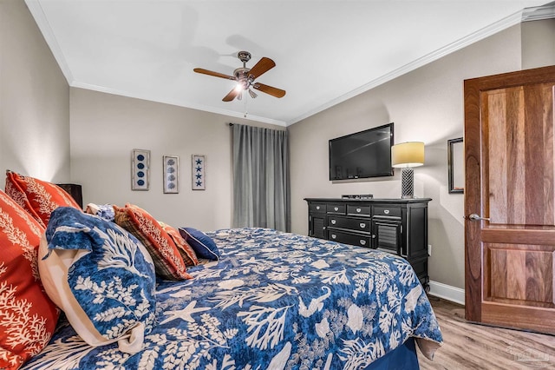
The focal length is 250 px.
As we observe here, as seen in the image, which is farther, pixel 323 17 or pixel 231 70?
pixel 231 70

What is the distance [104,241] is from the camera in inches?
29.4

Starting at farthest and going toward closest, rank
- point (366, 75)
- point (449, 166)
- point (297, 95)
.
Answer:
point (297, 95) > point (366, 75) > point (449, 166)

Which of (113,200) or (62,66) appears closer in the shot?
(62,66)

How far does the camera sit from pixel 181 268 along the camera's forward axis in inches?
48.9

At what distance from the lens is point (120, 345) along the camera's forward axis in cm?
69

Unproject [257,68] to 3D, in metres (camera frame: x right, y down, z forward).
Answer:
(-0.19, -1.09, 2.36)

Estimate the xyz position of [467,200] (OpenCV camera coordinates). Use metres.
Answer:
(1.64, 0.13, 2.17)

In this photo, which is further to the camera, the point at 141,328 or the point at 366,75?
the point at 366,75

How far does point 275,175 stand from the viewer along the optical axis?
5.00 meters

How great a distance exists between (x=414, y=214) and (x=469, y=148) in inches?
32.9

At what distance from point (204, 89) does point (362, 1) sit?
239 centimetres

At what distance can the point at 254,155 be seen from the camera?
4.76 metres

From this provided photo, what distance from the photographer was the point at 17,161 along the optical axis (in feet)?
5.99

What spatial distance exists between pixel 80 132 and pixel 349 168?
3.82 m

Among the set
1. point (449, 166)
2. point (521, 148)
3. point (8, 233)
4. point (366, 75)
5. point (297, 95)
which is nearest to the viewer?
point (8, 233)

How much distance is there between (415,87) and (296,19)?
1693 millimetres

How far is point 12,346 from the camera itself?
0.61m

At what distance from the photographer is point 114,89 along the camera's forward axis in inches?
140

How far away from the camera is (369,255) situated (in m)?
1.53

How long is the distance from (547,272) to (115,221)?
9.82 feet

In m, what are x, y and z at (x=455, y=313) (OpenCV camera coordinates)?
(1.66, 1.20, 2.35)

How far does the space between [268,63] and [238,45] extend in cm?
59
